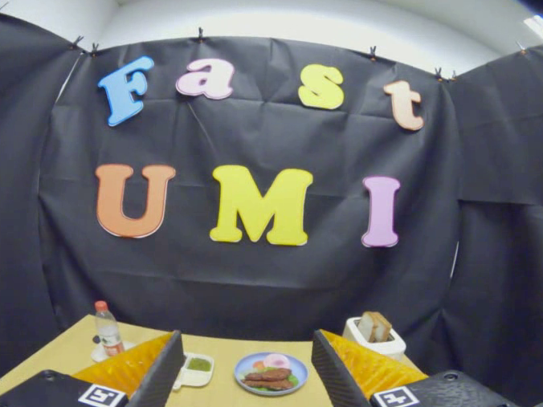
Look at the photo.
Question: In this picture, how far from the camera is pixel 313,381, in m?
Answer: 0.529m.

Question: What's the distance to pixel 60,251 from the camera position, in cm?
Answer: 79.1cm.

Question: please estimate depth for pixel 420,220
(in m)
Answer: 0.938m.

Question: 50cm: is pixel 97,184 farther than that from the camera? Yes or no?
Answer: Yes.

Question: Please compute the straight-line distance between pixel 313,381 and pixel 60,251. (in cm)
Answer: 108.6cm.

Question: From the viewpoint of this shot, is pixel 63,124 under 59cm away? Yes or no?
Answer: No.

